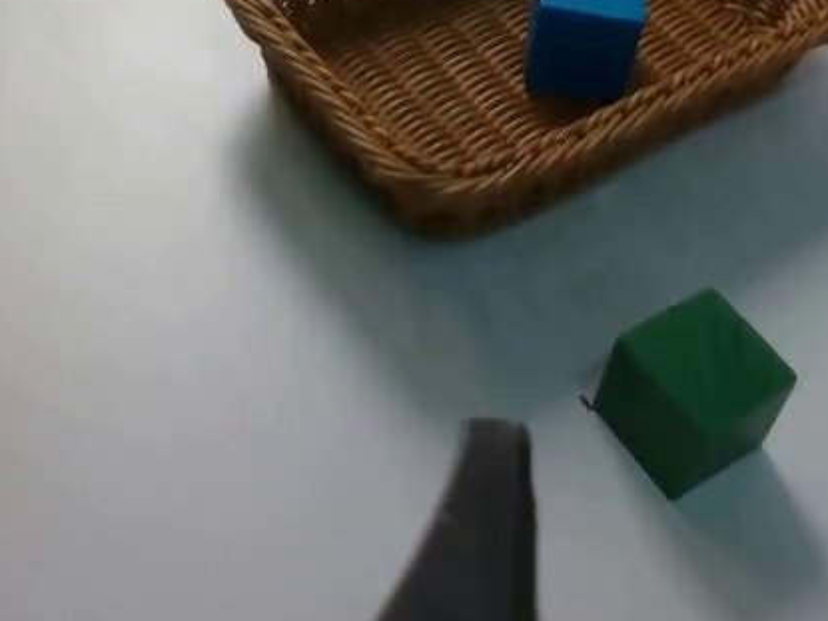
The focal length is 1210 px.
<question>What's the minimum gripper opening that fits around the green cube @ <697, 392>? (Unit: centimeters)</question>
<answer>6.8 cm.</answer>
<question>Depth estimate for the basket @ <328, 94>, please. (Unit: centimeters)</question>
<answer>50.1 cm.</answer>
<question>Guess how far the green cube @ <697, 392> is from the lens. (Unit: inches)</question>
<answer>17.5 in.</answer>
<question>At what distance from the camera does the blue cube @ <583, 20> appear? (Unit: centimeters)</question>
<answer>56.6 cm.</answer>
